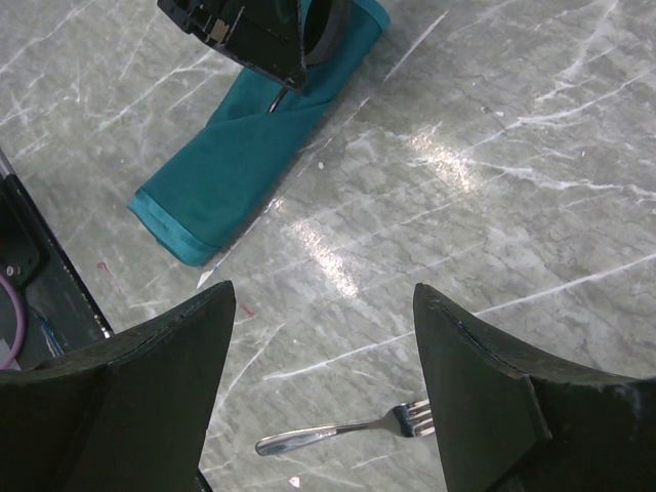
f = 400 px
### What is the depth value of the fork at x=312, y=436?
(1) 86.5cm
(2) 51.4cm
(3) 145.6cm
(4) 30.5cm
(4) 30.5cm

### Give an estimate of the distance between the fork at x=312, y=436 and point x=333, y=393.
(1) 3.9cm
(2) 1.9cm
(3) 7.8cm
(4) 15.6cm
(1) 3.9cm

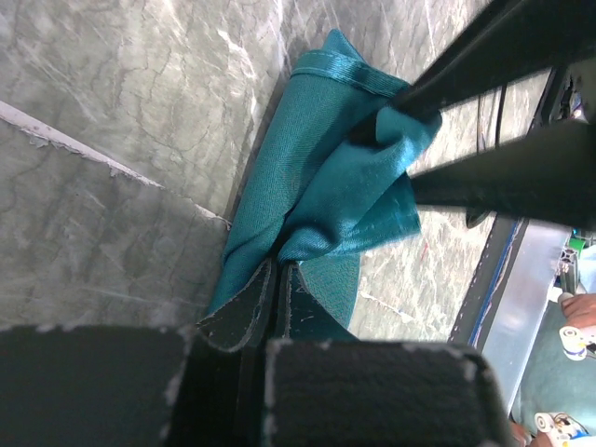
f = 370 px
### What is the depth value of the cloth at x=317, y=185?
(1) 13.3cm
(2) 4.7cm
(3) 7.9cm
(1) 13.3cm

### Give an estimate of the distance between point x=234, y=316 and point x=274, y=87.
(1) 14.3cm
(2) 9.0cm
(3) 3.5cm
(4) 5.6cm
(2) 9.0cm

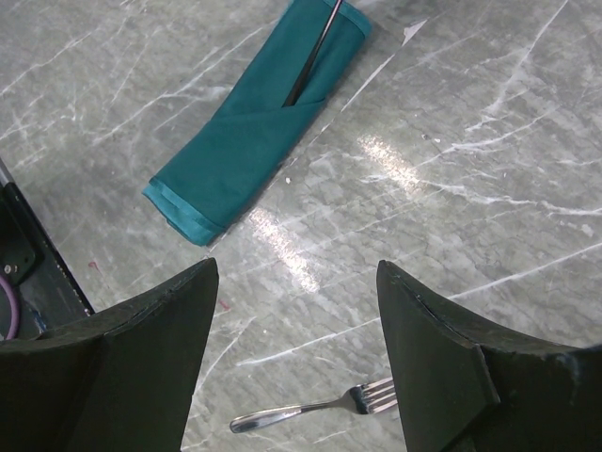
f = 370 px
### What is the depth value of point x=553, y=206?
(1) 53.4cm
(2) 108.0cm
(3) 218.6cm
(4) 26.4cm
(4) 26.4cm

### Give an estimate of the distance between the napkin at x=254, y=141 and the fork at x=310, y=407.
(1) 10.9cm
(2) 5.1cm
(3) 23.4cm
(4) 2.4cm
(3) 23.4cm

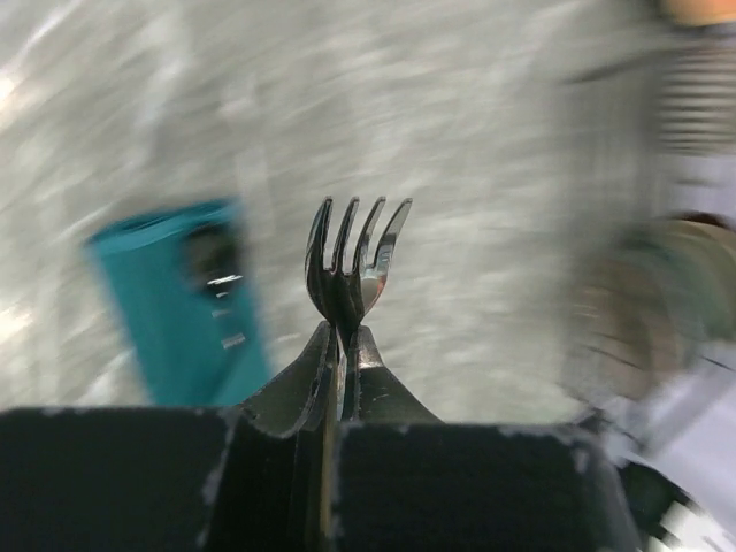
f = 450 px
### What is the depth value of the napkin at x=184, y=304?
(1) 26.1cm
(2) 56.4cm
(1) 26.1cm

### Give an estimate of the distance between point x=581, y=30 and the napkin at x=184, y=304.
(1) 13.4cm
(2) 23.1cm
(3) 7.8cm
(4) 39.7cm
(4) 39.7cm

